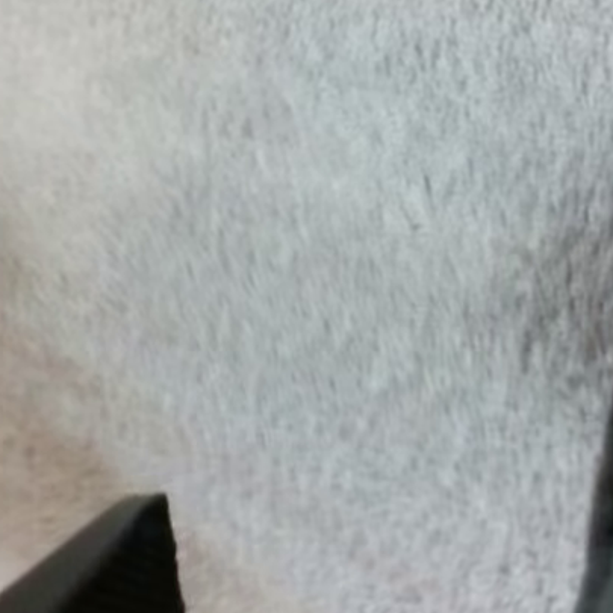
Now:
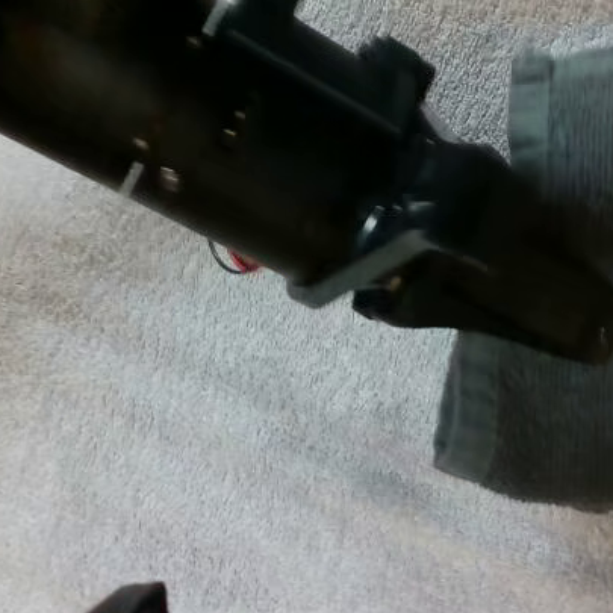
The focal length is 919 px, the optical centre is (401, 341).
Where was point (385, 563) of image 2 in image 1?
out of view
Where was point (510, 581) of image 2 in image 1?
out of view
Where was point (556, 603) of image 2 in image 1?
out of view
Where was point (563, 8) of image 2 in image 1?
out of view
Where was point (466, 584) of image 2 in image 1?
out of view
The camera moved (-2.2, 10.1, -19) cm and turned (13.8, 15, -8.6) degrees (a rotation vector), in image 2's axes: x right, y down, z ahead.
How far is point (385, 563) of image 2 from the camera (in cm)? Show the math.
Match in image 1: out of view, so can't triangulate
Depth by eye ≈ 35.8 cm
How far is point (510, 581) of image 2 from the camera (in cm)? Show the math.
Match in image 1: out of view, so can't triangulate
Depth by eye ≈ 33.9 cm
